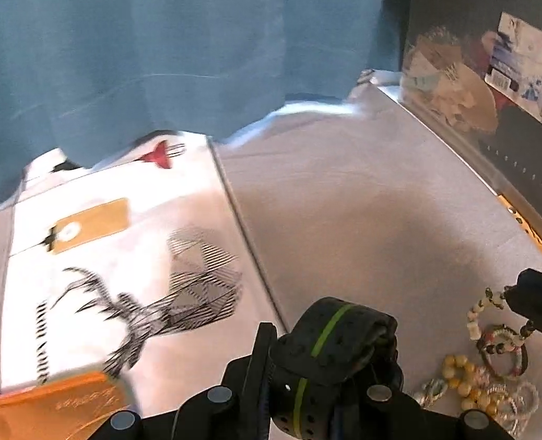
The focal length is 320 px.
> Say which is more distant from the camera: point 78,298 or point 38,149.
Point 38,149
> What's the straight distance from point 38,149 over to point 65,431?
42 cm
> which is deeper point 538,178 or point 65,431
Point 538,178
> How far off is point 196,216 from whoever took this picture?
36 cm
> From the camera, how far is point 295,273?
31 cm
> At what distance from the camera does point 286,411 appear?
8 cm
